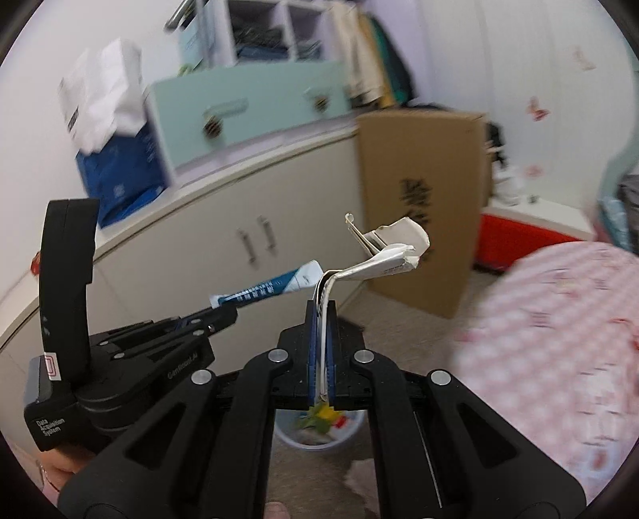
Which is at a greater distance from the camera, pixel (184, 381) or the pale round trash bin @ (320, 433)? The pale round trash bin @ (320, 433)
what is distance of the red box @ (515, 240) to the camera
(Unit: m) 0.897 m
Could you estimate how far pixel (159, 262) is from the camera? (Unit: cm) 44.0 cm
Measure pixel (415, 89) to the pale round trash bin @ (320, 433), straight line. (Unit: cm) 159.1 cm
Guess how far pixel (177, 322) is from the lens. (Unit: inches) 5.8 in
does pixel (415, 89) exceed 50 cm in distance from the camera Yes
